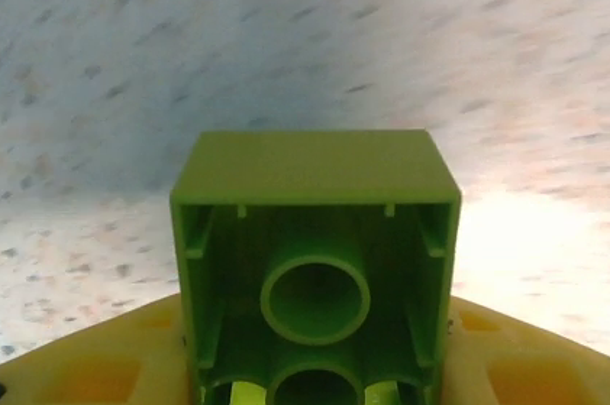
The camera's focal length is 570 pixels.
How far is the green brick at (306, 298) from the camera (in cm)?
6.9
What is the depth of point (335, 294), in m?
0.076
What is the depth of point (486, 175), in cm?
12.0
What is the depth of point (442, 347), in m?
0.072
